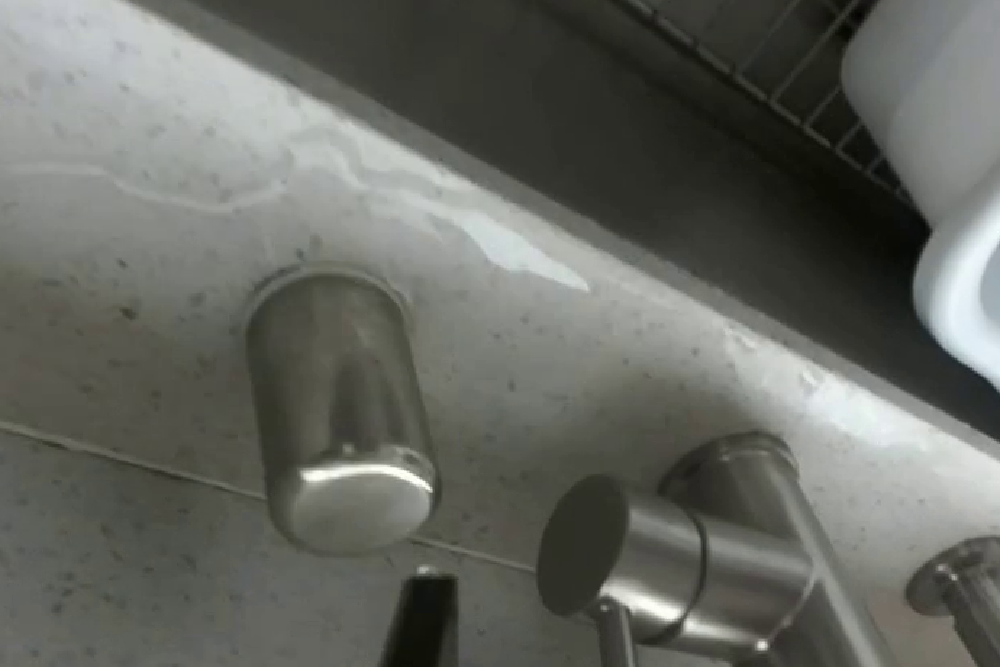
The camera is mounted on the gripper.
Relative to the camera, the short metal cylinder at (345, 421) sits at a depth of 251 mm.
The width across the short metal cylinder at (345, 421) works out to 40 mm.
